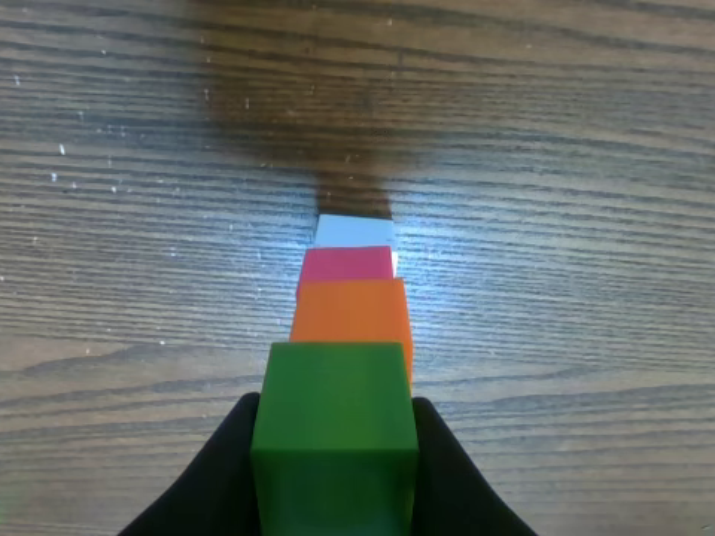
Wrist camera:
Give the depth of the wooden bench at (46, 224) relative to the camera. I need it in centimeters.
About 17.1 cm
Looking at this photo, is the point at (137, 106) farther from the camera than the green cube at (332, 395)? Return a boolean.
True
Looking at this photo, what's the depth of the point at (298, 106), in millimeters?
About 153 mm
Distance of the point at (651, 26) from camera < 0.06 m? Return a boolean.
False
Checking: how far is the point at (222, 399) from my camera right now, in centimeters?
About 20.8 cm
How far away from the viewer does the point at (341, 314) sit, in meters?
About 0.110 m
